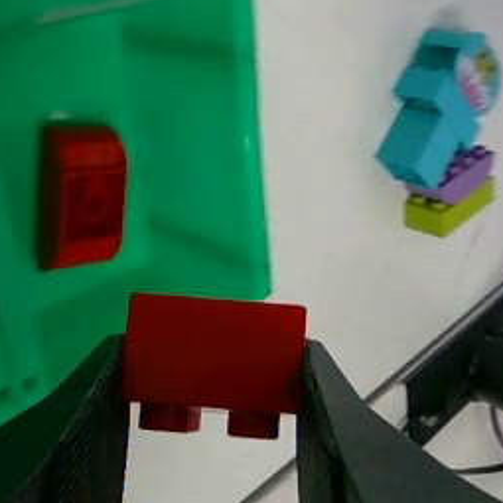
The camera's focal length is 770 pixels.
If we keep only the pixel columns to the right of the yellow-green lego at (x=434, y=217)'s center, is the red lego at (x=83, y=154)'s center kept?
No.
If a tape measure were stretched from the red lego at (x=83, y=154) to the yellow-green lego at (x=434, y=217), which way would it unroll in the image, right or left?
Right.
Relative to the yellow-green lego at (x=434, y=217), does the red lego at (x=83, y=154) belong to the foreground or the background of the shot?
The foreground.
